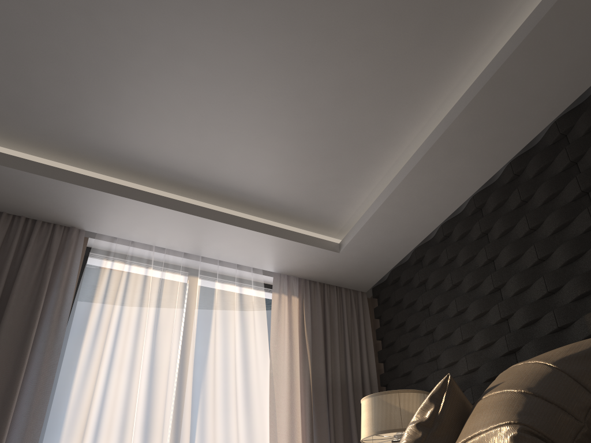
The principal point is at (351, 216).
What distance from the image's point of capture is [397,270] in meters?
4.36

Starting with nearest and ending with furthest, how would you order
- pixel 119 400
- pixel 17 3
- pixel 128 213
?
pixel 17 3 → pixel 119 400 → pixel 128 213

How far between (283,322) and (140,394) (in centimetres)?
118

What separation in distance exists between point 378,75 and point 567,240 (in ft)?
4.46

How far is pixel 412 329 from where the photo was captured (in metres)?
3.99

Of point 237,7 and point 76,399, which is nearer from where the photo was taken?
point 237,7

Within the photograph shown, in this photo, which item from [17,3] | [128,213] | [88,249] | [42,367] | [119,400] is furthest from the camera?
[88,249]

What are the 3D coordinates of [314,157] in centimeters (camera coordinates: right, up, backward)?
(-24, 39, -336)

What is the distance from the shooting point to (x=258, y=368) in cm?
389

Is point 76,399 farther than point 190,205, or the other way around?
point 190,205

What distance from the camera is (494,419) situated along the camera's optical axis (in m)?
1.46

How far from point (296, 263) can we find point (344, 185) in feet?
3.08

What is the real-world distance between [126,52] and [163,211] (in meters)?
1.21

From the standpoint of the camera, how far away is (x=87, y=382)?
10.4 ft

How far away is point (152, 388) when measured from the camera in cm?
338

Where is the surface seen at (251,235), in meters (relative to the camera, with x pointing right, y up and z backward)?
(-0.75, -0.14, -3.81)

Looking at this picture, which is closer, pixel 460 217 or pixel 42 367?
pixel 42 367

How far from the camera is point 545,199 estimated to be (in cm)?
288

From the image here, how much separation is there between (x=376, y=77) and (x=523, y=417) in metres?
1.97

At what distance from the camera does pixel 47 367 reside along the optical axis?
3.06 m

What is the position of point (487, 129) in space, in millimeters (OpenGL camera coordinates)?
(793, 507, -2958)

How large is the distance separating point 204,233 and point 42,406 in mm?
1452

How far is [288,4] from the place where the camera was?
2.40 m
